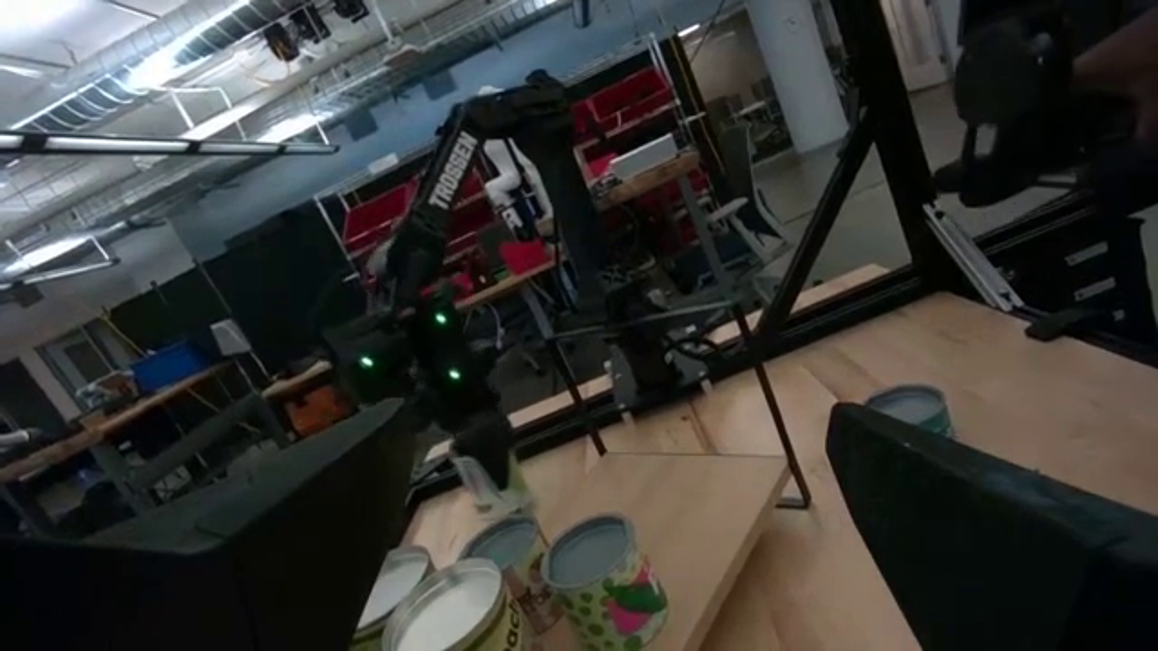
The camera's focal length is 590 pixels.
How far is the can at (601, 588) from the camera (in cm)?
36.4
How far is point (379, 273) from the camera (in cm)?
59.6
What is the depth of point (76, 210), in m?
4.61
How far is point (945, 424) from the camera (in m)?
0.46
